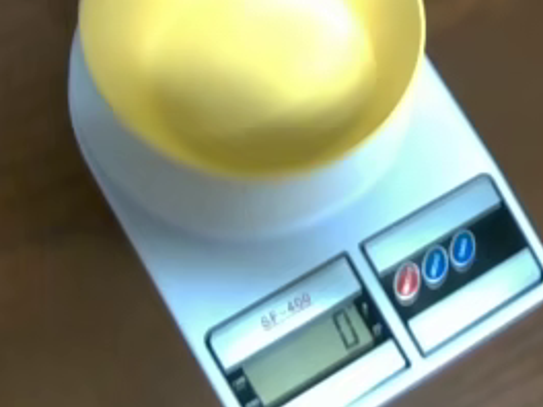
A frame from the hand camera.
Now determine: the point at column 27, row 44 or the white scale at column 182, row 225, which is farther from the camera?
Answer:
the point at column 27, row 44
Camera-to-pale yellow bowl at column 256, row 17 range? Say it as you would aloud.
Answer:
twenty-eight centimetres
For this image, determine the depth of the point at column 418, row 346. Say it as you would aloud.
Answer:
twenty-seven centimetres
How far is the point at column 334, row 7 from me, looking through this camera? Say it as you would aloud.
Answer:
twenty-eight centimetres
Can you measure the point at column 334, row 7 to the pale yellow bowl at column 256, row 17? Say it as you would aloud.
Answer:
three centimetres
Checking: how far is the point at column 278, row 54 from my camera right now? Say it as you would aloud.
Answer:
twenty-eight centimetres
